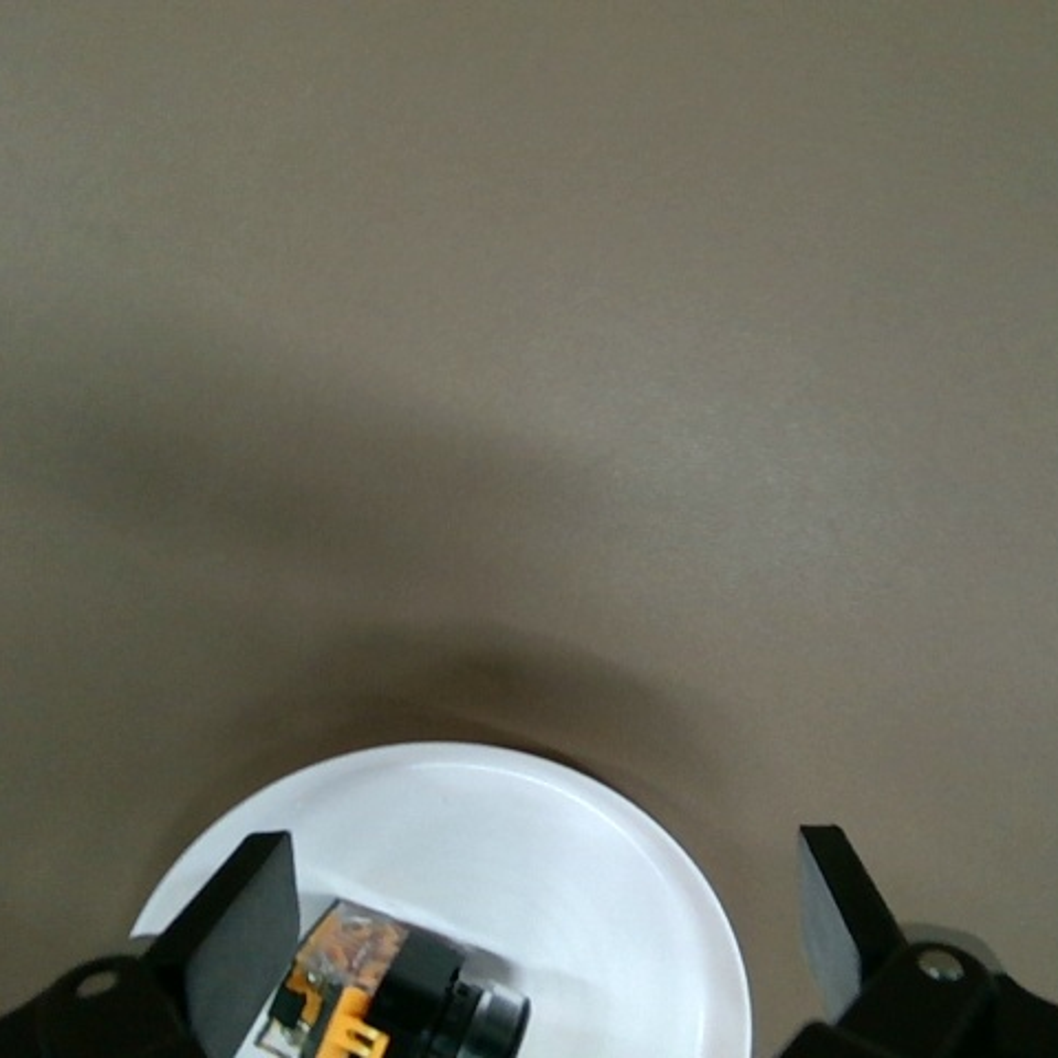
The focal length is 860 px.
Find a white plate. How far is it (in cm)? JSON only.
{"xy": [492, 847], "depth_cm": 25.4}
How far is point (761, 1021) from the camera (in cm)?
27.2
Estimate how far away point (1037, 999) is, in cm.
10.5
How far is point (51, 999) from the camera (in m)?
0.100
